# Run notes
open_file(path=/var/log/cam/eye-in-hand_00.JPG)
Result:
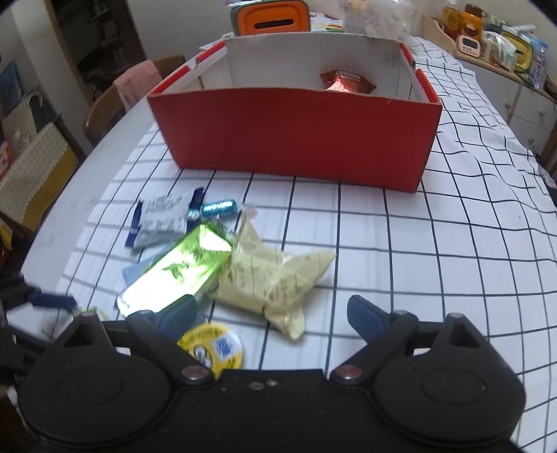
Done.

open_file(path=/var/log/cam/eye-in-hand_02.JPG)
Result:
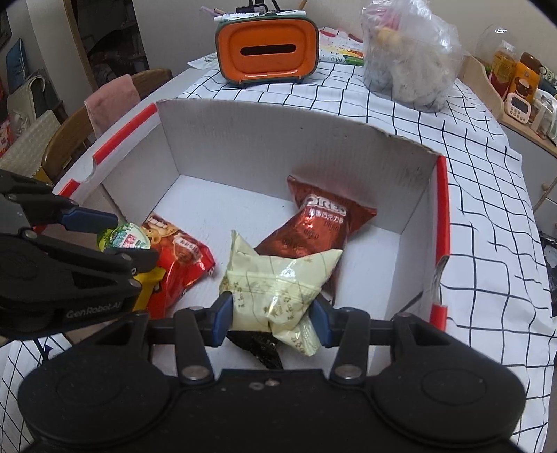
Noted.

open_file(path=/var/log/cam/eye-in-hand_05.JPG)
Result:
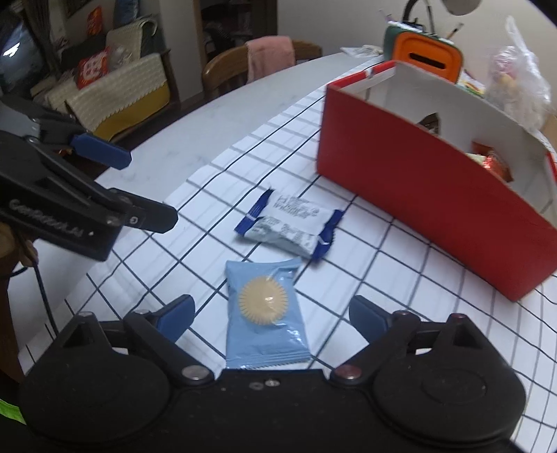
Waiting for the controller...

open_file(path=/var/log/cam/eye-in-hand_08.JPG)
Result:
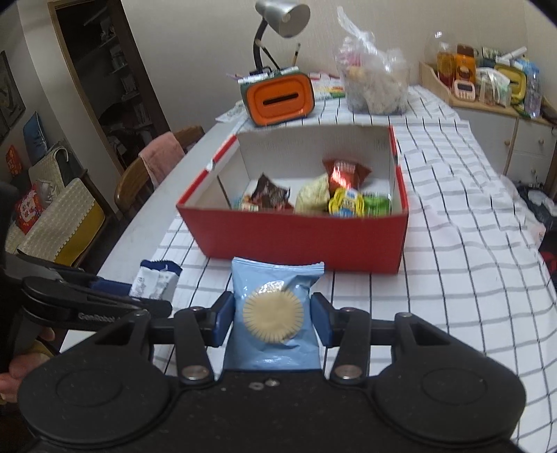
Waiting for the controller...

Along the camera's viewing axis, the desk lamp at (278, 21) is 56.8 cm out.
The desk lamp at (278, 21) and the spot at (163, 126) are 246.2 cm apart.
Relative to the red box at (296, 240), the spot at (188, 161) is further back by 37.6 cm.
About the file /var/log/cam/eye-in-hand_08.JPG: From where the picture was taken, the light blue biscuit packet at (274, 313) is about 12.5 cm away.
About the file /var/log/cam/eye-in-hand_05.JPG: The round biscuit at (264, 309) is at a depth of 17.9 cm.
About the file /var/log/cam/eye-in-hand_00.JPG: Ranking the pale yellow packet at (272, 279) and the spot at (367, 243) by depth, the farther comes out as the spot at (367, 243).
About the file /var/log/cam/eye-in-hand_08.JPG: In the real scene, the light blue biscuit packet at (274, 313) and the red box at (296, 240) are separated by 17.4 cm, point to point.
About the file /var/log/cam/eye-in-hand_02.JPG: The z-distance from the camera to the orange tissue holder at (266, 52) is 39.0 cm.
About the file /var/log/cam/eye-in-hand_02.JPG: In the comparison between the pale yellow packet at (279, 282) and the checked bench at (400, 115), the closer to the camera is the pale yellow packet.
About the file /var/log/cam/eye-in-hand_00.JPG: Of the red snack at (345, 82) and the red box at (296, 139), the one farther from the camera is the red snack.
